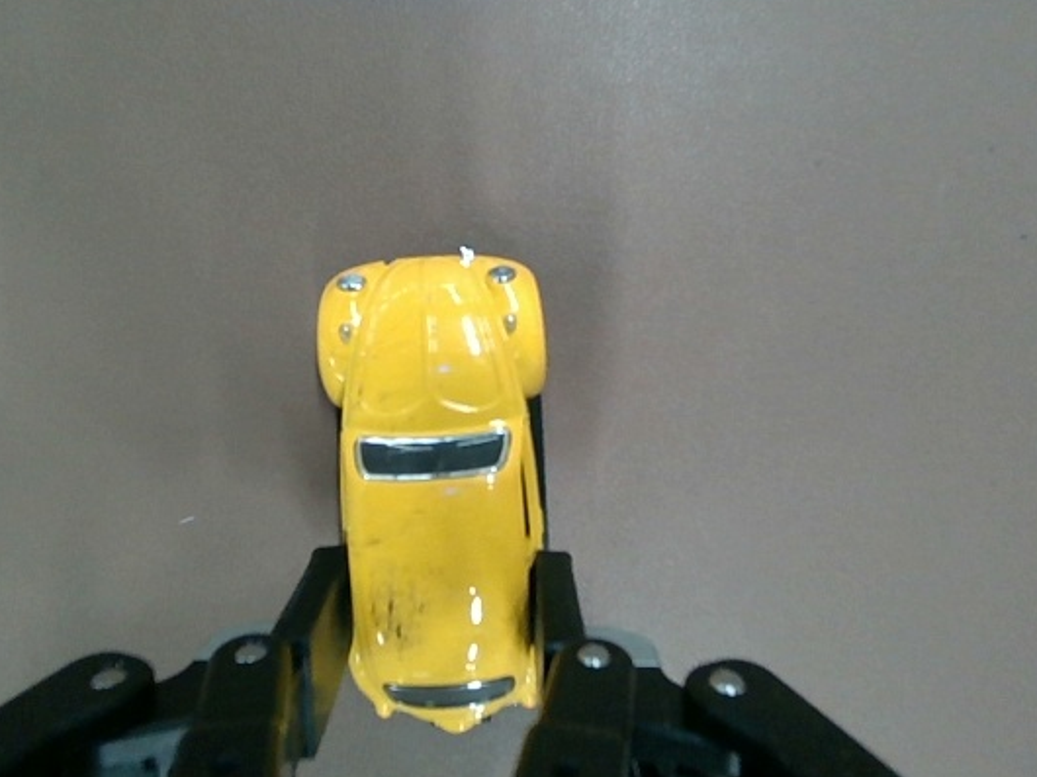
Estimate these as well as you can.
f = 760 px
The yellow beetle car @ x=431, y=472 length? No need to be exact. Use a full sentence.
The estimated length of the yellow beetle car @ x=431, y=472 is 9 cm.
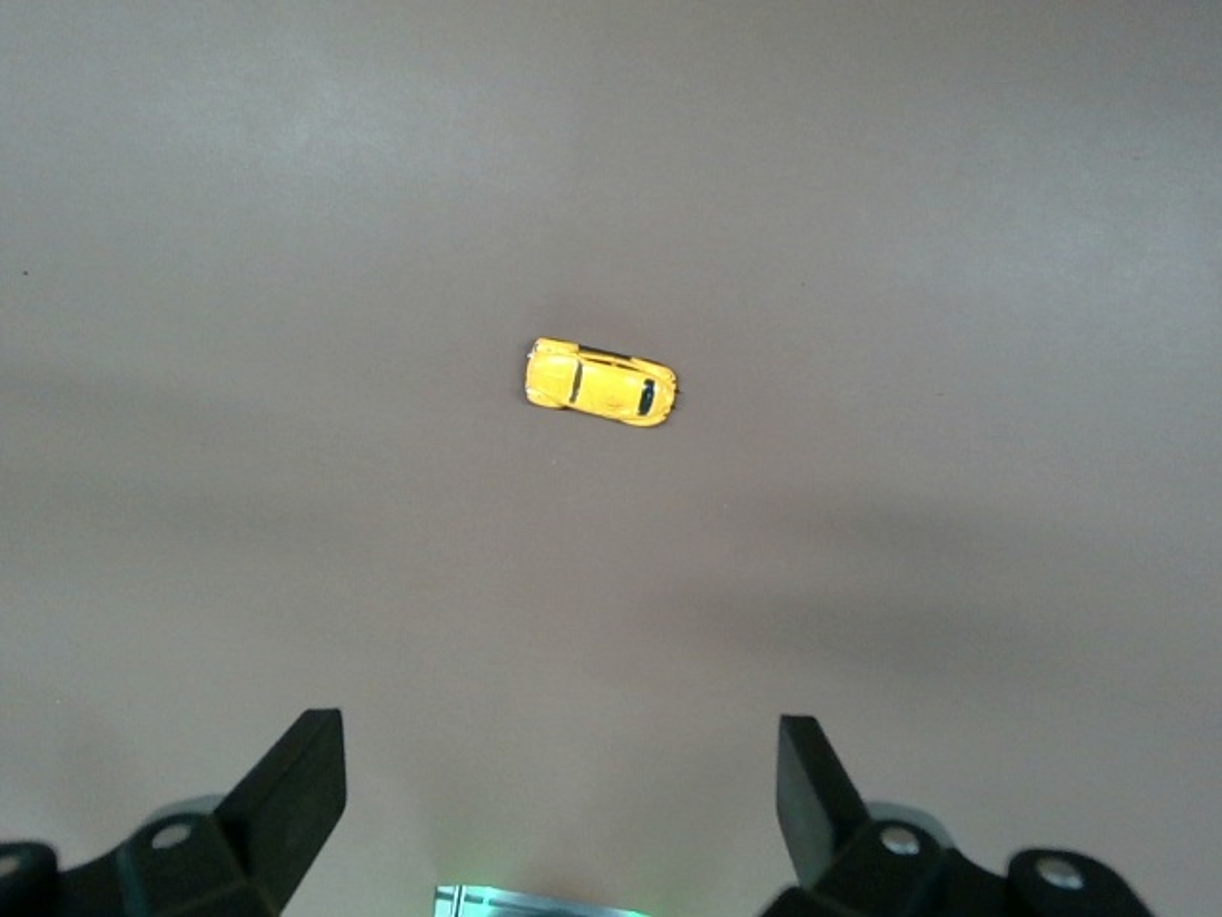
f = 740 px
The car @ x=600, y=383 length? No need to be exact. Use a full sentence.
The estimated length of the car @ x=600, y=383 is 11 cm.
